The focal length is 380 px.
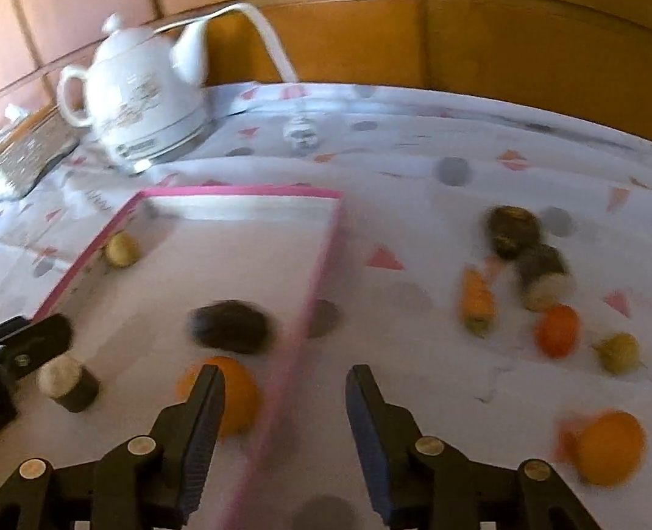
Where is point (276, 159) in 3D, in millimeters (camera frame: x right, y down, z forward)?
(-42, -94, 324)

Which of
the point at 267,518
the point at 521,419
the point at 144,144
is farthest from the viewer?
the point at 144,144

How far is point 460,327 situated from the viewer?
0.684 ft

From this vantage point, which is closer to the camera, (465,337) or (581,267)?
(465,337)

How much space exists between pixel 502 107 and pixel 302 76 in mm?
256

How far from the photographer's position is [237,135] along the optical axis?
42.1cm

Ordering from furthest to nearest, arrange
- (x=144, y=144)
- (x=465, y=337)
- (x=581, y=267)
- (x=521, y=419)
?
(x=144, y=144)
(x=581, y=267)
(x=465, y=337)
(x=521, y=419)

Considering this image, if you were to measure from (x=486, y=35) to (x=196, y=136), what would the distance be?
36.8 cm

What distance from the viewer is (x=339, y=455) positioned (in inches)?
6.34

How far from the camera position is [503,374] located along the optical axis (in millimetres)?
184

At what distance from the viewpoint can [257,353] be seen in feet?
0.664

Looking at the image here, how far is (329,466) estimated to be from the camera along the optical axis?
0.157 m

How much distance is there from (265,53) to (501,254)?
39.1cm

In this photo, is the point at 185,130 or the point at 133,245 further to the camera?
the point at 185,130

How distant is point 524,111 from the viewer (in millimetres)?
369

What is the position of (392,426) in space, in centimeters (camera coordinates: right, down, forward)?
(1.7, 3.9, 8.5)

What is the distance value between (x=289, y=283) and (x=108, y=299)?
13.8 cm

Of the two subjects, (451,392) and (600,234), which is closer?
(451,392)

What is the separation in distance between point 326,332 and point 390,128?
0.869 ft

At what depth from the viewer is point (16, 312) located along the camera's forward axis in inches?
9.98

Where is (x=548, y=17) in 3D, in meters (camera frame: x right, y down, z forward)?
(0.257, -0.272, 0.296)

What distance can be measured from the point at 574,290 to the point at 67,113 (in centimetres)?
59.2

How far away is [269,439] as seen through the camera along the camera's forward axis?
0.552ft
